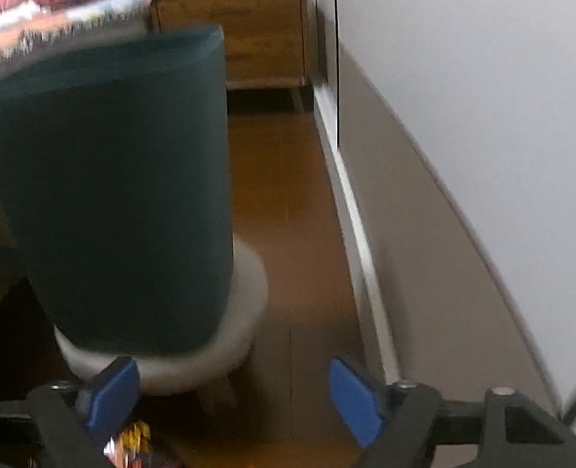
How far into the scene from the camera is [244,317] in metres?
0.468

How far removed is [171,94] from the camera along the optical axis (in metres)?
0.279

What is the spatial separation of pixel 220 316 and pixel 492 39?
1.149ft

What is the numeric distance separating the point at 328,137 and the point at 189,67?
0.814 m

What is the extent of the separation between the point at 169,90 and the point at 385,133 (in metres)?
0.304

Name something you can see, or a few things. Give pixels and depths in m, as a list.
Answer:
- wooden floor (282, 191): 1.035 m

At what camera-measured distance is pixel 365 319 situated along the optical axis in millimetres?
621

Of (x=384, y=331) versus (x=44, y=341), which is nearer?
(x=384, y=331)

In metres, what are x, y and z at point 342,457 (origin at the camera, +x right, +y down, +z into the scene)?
(0.073, 0.277, 0.495)

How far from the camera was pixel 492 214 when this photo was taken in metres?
0.241

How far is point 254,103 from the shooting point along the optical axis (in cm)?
154.7

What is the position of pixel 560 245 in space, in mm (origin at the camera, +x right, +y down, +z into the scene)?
(121, 3, 167)

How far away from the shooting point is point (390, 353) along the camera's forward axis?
502 millimetres

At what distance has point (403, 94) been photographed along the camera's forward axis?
0.419 metres

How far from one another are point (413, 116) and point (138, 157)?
0.252 m

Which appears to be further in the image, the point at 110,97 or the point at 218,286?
the point at 218,286

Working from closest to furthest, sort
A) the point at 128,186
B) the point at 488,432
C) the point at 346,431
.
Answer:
the point at 488,432 < the point at 128,186 < the point at 346,431

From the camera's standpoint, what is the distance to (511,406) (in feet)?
0.267
